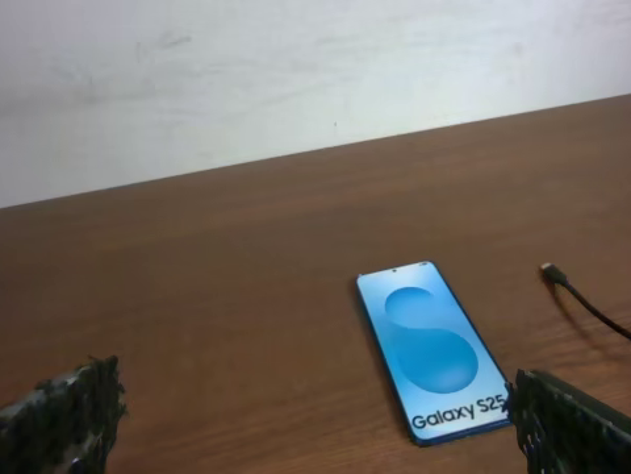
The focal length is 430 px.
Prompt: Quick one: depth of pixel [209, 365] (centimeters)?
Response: 33.5 centimeters

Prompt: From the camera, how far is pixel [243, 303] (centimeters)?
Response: 38.6 centimeters

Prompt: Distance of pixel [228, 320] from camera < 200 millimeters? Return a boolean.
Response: false

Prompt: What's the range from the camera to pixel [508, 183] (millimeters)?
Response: 493 millimeters

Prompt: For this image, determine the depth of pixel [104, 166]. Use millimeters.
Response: 579 millimeters

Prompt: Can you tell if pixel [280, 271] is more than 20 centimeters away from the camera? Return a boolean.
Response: true

